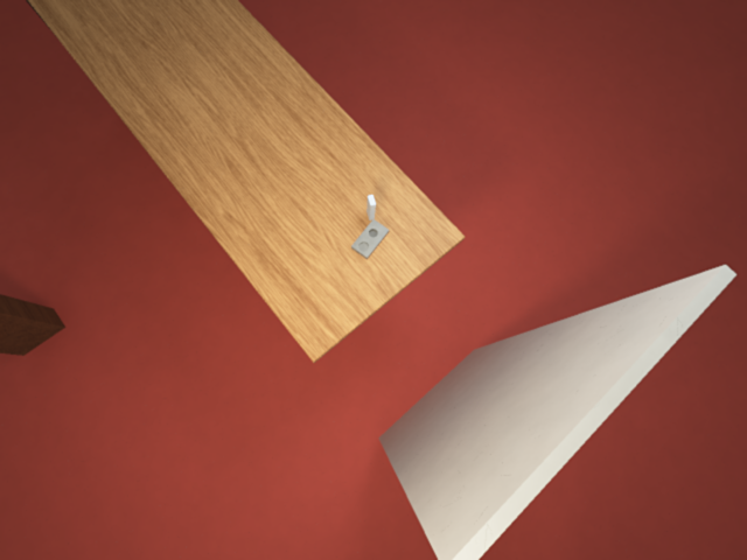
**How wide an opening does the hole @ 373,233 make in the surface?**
3 centimetres.

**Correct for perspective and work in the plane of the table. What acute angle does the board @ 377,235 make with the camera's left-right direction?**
54°.

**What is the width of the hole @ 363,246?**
3 centimetres.

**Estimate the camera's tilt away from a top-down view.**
17°.

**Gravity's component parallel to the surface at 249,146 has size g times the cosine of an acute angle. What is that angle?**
90°.

